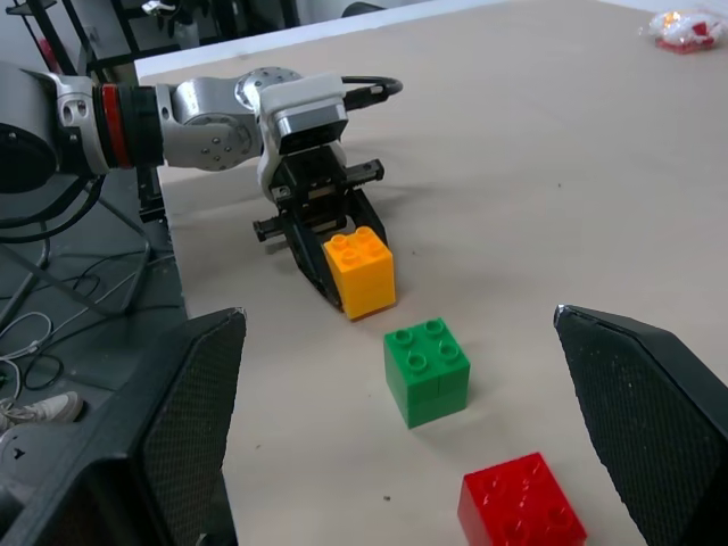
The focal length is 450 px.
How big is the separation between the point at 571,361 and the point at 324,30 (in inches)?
32.39

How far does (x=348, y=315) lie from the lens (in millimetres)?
266

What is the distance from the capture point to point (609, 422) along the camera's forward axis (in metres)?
0.081

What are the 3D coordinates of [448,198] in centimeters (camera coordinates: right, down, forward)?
(7.1, -5.9, 35.2)

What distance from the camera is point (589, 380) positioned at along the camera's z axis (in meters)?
0.088

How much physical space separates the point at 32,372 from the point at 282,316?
1380 millimetres

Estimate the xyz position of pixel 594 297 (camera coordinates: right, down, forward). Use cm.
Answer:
(13.6, 1.3, 25.8)

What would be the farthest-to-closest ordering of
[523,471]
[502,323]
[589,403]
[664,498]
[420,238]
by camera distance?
[420,238] > [502,323] > [523,471] > [589,403] > [664,498]

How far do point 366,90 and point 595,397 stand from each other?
0.278m

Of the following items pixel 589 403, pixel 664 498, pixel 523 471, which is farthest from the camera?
pixel 523 471

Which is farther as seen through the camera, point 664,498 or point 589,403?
point 589,403

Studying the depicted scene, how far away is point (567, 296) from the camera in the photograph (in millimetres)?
261

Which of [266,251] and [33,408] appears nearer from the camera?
[266,251]

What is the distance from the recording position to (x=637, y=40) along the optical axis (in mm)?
584

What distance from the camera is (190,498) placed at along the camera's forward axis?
6.8cm

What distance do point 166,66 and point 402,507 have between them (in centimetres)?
76.1

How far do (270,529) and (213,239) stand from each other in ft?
0.738

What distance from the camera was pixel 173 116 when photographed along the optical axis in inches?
12.27

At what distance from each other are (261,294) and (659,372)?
0.829 feet

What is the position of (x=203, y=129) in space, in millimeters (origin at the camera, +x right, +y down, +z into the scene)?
(-108, -102, 313)

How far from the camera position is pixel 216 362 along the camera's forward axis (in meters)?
0.081

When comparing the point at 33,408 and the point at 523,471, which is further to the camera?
the point at 33,408

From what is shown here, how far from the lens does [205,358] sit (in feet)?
0.248
